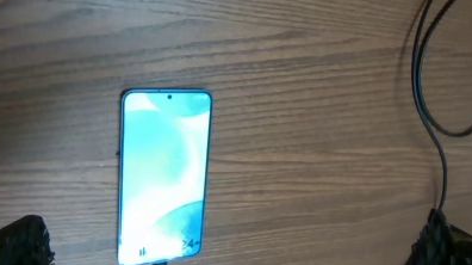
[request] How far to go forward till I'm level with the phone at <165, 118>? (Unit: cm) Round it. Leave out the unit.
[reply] 21
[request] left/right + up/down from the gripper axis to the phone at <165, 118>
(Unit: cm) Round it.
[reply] left 6, down 8
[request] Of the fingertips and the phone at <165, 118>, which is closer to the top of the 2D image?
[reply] the phone at <165, 118>
